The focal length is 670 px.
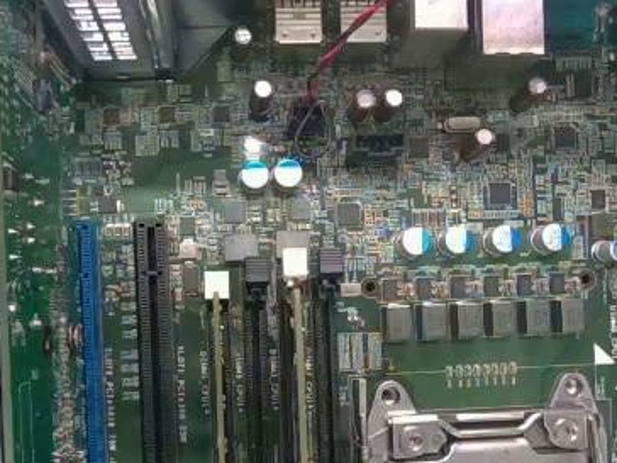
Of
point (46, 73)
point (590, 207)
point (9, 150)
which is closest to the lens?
point (9, 150)

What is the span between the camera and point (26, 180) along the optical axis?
0.135 m

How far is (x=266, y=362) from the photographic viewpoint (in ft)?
0.624

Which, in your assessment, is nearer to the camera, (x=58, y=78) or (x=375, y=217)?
(x=58, y=78)

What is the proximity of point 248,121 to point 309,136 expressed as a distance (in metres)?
0.018

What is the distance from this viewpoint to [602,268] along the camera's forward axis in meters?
0.209

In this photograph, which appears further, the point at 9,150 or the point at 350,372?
the point at 350,372

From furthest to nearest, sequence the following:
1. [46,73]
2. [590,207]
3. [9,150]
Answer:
[590,207] → [46,73] → [9,150]

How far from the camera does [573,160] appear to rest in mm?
211

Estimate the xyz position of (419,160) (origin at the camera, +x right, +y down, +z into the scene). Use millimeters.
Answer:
(33, -21, 205)

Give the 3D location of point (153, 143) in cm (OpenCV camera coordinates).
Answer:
(-4.5, -2.5, 19.7)

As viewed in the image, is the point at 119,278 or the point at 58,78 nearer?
the point at 58,78

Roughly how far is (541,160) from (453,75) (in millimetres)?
37

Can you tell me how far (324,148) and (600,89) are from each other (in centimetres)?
8.7

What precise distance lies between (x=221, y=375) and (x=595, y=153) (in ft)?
0.430

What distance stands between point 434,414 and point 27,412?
0.117 m

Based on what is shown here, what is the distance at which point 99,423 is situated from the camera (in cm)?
18.0

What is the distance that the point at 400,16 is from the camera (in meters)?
0.189

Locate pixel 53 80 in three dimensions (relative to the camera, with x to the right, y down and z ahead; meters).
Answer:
(-0.060, -0.035, 0.158)

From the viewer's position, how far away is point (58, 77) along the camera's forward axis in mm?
165

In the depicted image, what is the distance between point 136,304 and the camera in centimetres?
18.6

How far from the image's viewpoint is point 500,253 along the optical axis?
0.661 feet

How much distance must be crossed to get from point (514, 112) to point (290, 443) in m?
0.119
